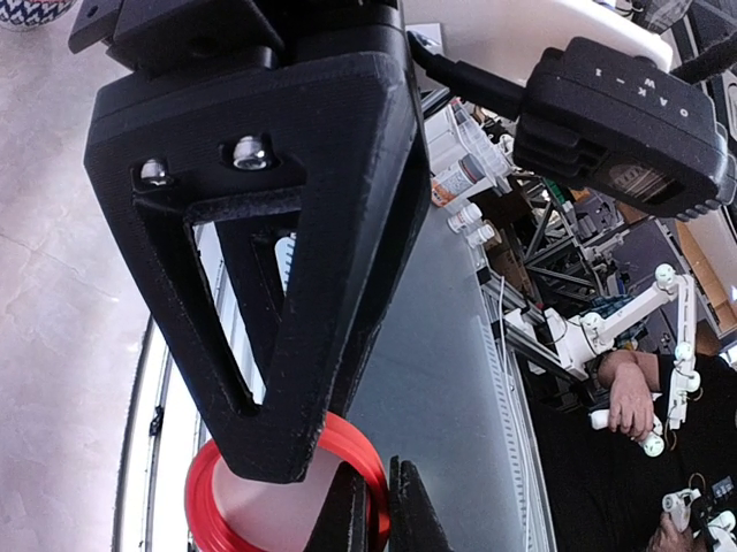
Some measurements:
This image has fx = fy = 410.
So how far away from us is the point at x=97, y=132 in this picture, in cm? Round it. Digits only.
5

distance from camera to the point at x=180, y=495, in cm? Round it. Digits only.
20

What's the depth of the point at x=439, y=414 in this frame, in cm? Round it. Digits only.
43

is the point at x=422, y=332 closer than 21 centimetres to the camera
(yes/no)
no

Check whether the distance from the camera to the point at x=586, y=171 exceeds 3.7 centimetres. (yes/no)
yes

